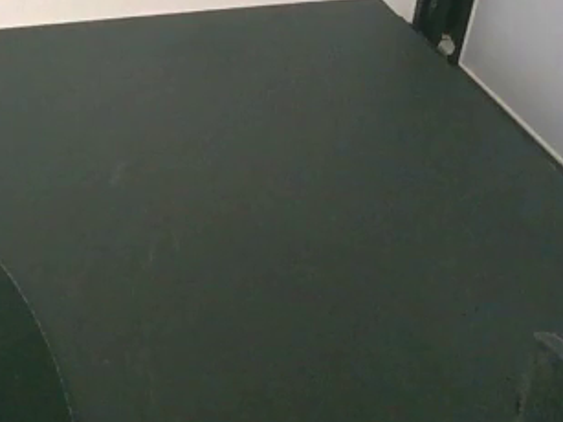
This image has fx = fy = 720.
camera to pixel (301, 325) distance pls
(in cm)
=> About 29.2 centimetres
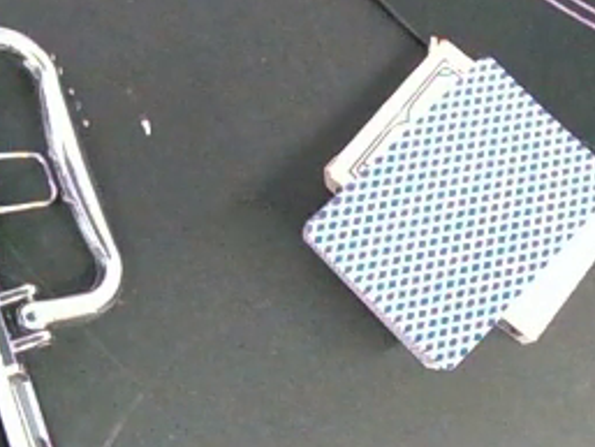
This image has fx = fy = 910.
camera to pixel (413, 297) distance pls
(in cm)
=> About 28.0 centimetres
